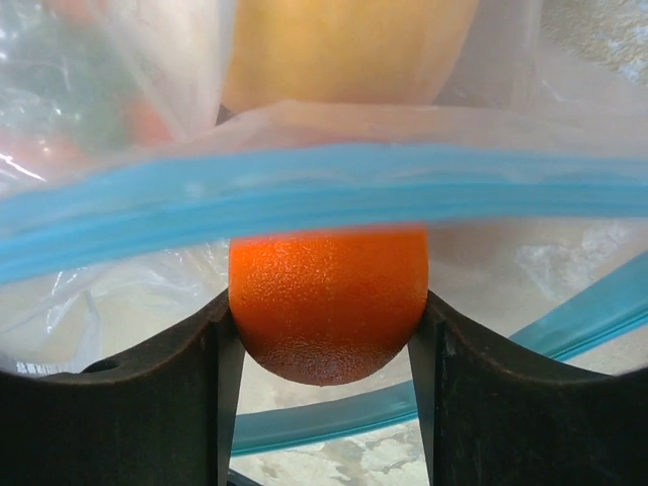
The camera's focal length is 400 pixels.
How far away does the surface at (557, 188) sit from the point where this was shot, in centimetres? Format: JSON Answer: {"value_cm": 13.4}
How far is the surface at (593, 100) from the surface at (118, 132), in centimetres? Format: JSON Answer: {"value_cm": 19.4}
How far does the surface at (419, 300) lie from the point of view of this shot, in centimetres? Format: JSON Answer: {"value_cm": 11.2}
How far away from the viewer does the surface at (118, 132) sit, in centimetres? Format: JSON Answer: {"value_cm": 18.7}
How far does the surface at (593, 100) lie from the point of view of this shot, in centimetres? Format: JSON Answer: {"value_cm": 12.1}
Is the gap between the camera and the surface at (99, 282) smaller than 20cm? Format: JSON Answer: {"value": false}
